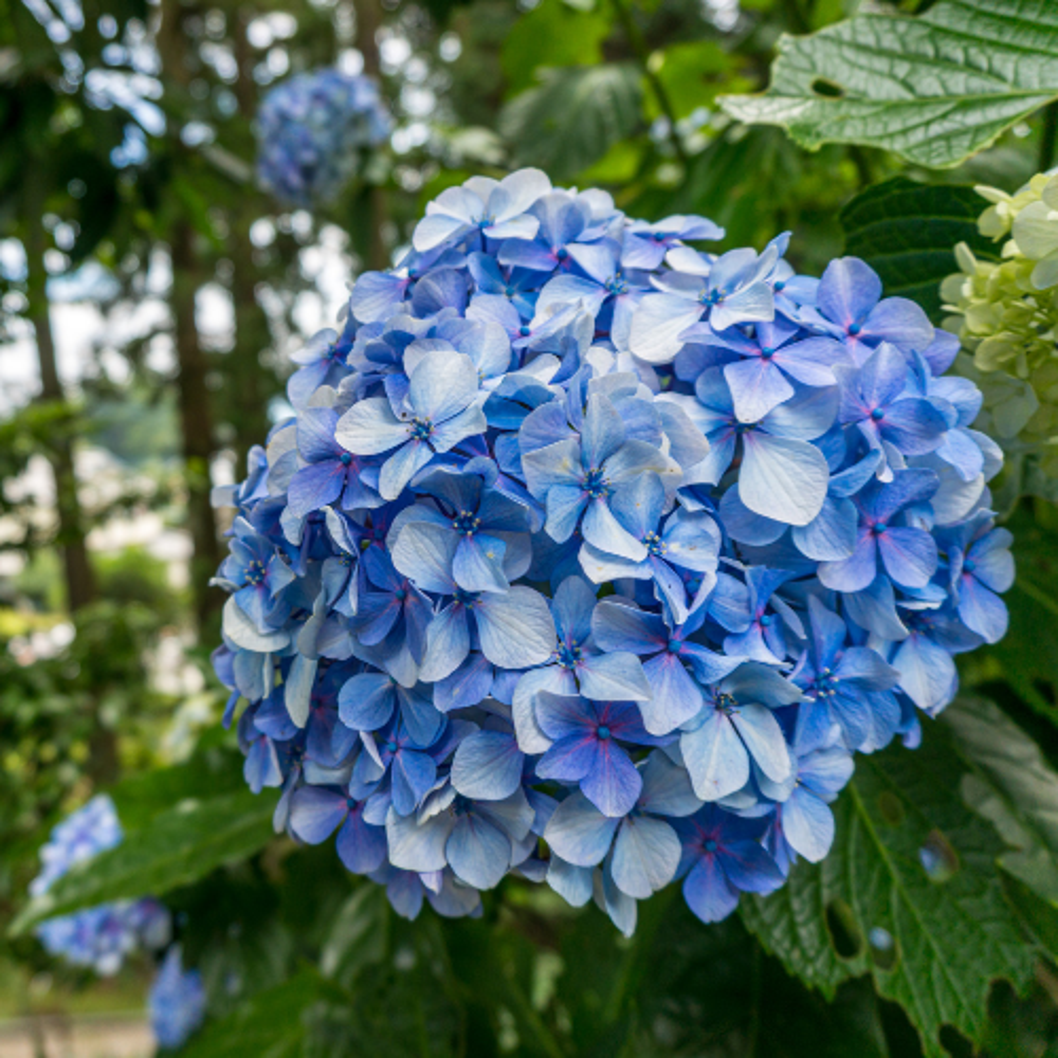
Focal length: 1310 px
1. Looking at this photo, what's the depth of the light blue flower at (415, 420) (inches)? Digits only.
10.0
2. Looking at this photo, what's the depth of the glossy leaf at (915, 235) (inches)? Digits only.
12.7
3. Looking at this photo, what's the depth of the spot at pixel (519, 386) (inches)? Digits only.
10.1
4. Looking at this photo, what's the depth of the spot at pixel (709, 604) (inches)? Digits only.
10.0
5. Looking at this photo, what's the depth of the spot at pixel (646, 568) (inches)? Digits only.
9.7
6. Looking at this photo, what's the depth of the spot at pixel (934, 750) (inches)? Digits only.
13.2
